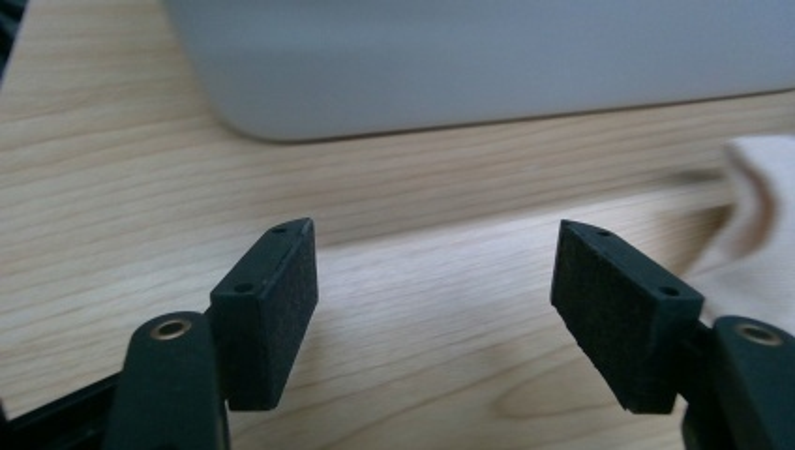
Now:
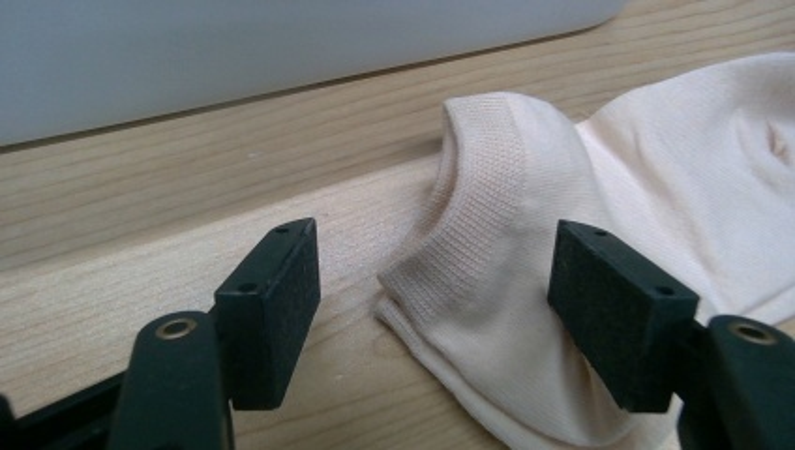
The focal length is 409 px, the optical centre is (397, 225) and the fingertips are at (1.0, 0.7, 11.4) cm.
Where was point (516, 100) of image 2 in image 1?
out of view
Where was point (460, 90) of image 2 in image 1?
[694, 132]
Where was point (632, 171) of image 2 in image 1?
out of view
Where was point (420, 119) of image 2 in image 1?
[665, 153]
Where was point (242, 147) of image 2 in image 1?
[518, 160]
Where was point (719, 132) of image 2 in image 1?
out of view
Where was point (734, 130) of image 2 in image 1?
out of view
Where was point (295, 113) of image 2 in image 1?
[555, 136]
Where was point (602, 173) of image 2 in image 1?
out of view
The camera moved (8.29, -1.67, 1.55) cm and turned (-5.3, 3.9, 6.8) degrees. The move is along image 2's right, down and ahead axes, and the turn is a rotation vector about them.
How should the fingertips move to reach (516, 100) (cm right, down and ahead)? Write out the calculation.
In image 1: out of view, so can't triangulate
Estimated depth ≈ 10.3 cm
Right of the camera = (x - centre x) * depth / focal length = (516 - 397) * 10.3 / 409 = 3.0 cm
Down from the camera = (y - centre y) * depth / focal length = (100 - 225) * 10.3 / 409 = -3.1 cm
From the fingertips = (right, down, depth) - fingertips = (3.0, -3.1, 10.3) - (1.0, 0.7, 11.4) = (2.0, -3.8, -1.1) cm
Between the fingers? no
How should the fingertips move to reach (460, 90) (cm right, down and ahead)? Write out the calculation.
In image 1: (694, 132)
Lens distortion: small
Without the rotation = (694, 132) rotated by (5.3, -3.9, -6.8) degrees = (646, 64)
Parallax in x = 646 - 460 = 186 px
Pixels from centre = 646 - 397 = 249 px
Depth = (focal length * move right - pixels from centre * move ahead) / parallax = (409 * 8.29 - 249 * 1.55) / 186 = (3390.61 - 385.95) / 186 = 3004.66 / 186 = 16.2 cm
Right of the camera = (x - centre x) * depth / focal length = (460 - 397) * 16.2 / 409 = 2.5 cm
Down from the camera = (y - centre y) * depth / focal length = (90 - 225) * 16.2 / 409 = -5.3 cm
From the fingertips = (right, down, depth) - fingertips = (2.5, -5.3, 16.2) - (1.0, 0.7, 11.4) = (1.5, -6.0, 4.8) cm
Between the fingers? no
